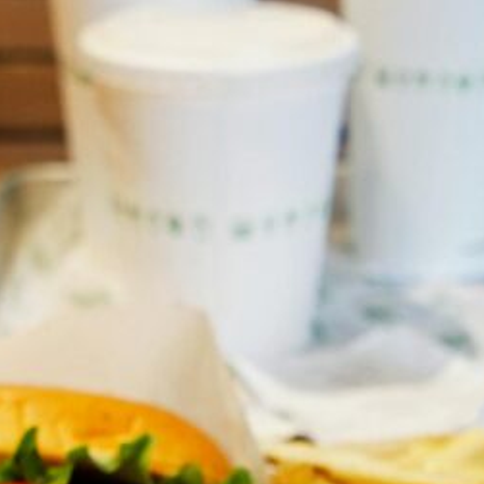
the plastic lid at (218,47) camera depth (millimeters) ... 516
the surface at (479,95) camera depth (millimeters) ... 578
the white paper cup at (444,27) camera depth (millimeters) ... 562
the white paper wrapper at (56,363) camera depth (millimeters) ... 431
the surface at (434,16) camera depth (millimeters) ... 561
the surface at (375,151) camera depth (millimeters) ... 595
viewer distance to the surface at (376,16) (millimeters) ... 570
